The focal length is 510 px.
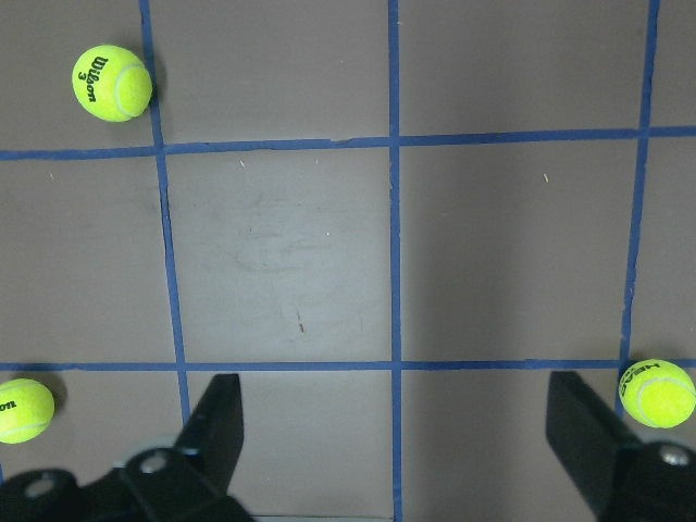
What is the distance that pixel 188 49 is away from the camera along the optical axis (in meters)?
0.497

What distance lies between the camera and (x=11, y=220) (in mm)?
544

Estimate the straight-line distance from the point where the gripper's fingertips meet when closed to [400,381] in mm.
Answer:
413

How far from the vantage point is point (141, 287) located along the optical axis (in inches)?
21.76

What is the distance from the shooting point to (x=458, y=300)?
53.6cm

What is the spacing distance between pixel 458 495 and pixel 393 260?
0.287m

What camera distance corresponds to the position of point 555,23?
1.553 ft

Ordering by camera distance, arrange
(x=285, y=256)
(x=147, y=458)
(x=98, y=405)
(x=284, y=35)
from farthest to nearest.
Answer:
1. (x=98, y=405)
2. (x=285, y=256)
3. (x=284, y=35)
4. (x=147, y=458)

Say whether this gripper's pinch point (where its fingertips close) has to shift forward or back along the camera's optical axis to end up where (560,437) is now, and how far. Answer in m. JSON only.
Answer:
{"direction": "back", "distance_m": 0.024}

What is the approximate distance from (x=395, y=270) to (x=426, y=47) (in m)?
0.220

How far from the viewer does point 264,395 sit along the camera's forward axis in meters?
0.572

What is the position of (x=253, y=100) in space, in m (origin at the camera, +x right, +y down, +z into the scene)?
(-0.102, -0.157, 0.504)

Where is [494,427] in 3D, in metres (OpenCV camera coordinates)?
(0.153, 0.188, 0.565)

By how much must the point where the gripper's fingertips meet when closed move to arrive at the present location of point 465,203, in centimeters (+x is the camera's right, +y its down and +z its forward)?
(9.9, -9.4, 35.5)

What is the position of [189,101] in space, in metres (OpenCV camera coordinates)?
(-0.167, -0.157, 0.508)

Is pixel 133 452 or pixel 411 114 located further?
pixel 133 452

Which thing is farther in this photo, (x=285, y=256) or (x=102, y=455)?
(x=102, y=455)

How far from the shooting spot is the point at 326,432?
1.895 ft

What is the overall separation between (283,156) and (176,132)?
11.1 cm

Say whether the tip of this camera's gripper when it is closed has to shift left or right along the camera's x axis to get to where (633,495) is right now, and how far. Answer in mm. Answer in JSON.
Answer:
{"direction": "right", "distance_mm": 34}

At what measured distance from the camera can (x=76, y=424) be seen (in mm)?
594

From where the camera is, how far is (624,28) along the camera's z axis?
470 millimetres

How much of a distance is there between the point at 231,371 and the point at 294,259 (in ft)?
0.489

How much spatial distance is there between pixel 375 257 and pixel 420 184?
88 millimetres

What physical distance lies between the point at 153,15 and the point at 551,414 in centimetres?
51.4

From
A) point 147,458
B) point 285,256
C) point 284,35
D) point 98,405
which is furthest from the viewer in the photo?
point 98,405

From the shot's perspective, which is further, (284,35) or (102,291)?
(102,291)
